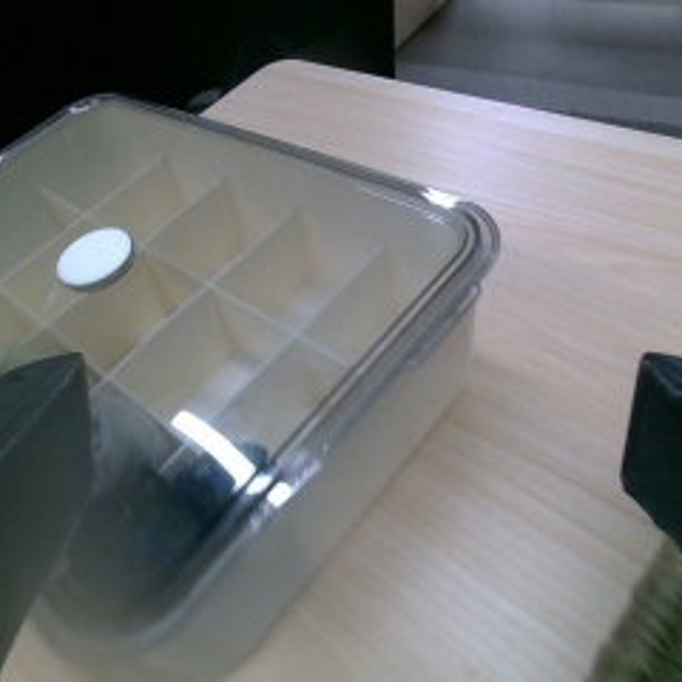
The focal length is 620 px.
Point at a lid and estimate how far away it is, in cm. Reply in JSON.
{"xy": [163, 245], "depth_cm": 33.2}
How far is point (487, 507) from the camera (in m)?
0.245
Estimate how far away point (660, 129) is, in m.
1.323
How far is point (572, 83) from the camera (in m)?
1.491
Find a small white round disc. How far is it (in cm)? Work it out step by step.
Pixel: (98, 257)
Edge pixels: (59, 271), (132, 246)
Apparent size = √((132 - 59)² + (271 - 246)²) = 77 px
Physical size ≈ 3.4 cm
Depth = focal length · physical size / apparent size = 620 · 3.4 / 77 = 27.4 cm
